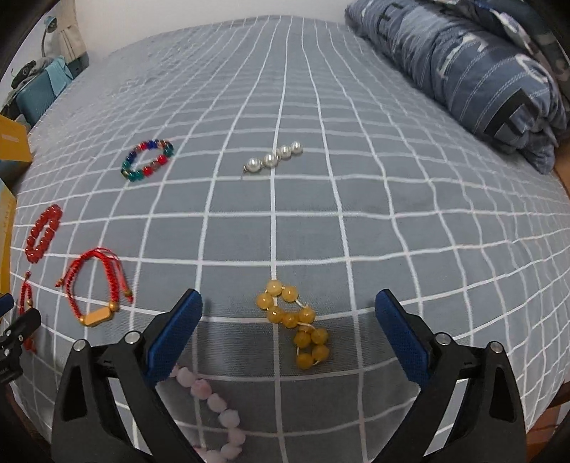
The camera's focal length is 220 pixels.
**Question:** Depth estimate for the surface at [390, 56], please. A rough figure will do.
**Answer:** 46 centimeters.

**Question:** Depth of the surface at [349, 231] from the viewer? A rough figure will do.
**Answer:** 15 centimeters.

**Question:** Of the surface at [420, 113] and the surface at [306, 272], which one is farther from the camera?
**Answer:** The surface at [420, 113].

